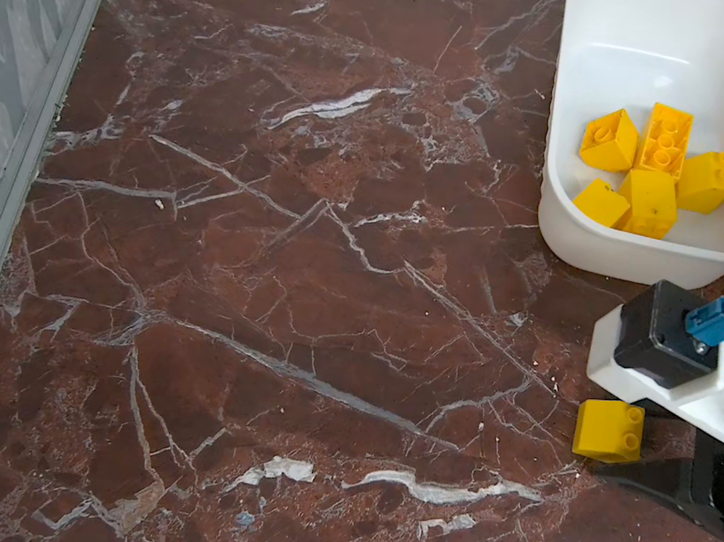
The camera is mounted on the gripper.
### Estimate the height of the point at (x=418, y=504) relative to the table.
~0.0 in

